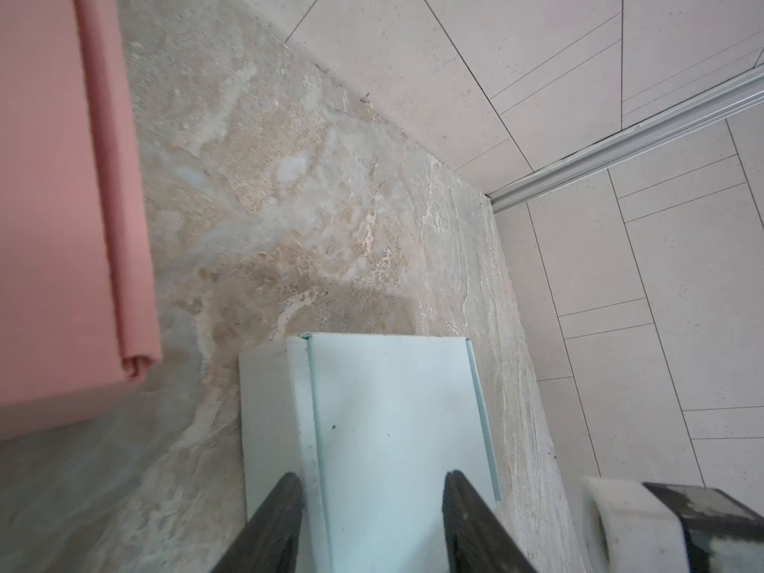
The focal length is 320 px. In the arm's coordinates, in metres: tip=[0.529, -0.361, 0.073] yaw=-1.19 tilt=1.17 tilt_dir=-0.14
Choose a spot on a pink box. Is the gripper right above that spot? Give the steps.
Pink box: at (19, 223)
Where the gripper would land: (327, 489)
Error right in the picture ≈ -0.088 m
Error up in the picture ≈ 0.047 m
Picture right, in the arm's axes = (cos(yaw), sin(yaw)) = (cos(-1.19), sin(-1.19)) = (0.372, -0.928)
Picture up, in the arm's axes = (-sin(yaw), cos(yaw)) = (0.928, 0.372)
Move = error right * picture right + error up * picture up = -0.088 * (0.372, -0.928) + 0.047 * (0.928, 0.372) = (0.011, 0.099) m
New position = tip + move = (0.529, -0.361) + (0.011, 0.099) = (0.540, -0.262) m
Distance to move = sqrt(0.011^2 + 0.099^2) = 0.100 m
Lined up (within 0.02 m)? 0.100 >= 0.02, so no
